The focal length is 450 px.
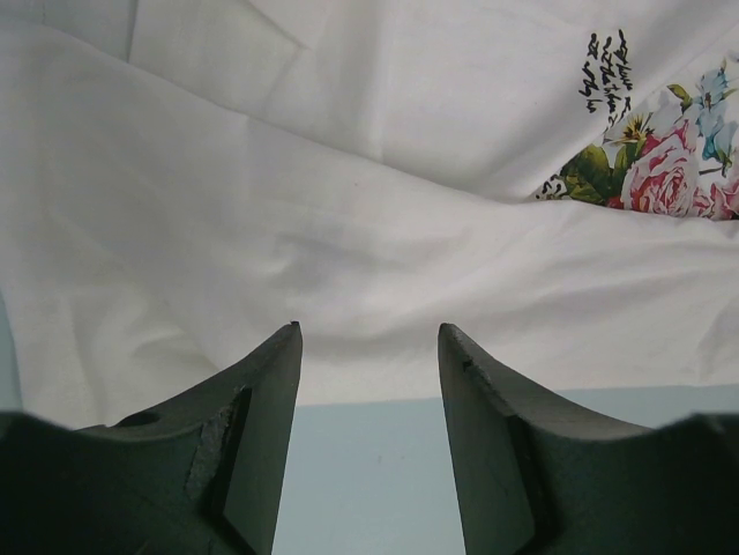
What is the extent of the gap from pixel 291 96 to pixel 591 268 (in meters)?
0.190

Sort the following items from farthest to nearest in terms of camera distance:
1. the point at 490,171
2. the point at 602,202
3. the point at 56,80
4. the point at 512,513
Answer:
the point at 602,202, the point at 490,171, the point at 56,80, the point at 512,513

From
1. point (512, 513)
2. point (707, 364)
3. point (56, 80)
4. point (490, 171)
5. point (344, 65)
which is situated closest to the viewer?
point (512, 513)

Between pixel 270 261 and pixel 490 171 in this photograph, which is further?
pixel 490 171

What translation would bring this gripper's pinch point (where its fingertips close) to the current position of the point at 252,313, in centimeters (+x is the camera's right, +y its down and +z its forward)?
(-5.1, -0.3, 4.9)

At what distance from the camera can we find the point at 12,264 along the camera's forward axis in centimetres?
16.5

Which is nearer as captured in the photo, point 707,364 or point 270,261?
point 270,261

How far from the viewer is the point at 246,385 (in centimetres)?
9.3

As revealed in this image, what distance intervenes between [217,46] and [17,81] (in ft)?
0.217

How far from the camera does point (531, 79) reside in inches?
8.49

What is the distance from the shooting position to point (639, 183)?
0.265m

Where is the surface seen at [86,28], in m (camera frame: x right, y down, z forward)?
(-0.099, -0.087, 0.154)

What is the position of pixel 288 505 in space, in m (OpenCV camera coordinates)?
(-0.046, 0.121, 0.242)

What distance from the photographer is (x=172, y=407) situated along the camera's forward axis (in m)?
0.081

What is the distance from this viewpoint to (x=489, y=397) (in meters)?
0.088

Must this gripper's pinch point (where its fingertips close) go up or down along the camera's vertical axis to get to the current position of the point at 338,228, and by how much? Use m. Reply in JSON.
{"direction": "up", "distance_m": 0.041}

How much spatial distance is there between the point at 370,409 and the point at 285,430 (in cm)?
12.8

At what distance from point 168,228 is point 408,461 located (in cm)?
18.5

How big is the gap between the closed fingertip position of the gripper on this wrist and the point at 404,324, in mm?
80

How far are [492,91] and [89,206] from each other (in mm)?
178

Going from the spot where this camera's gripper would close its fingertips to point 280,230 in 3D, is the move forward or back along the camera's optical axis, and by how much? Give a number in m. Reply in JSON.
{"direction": "forward", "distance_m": 0.040}

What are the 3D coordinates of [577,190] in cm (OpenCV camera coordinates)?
(11.3, -5.0, 24.9)

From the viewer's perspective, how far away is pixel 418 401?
0.843 ft

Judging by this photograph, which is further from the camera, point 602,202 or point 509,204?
point 602,202

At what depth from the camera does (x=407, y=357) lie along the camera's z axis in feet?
0.777

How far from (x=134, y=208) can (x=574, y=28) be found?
217mm

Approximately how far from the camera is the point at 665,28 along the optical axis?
23.6 cm
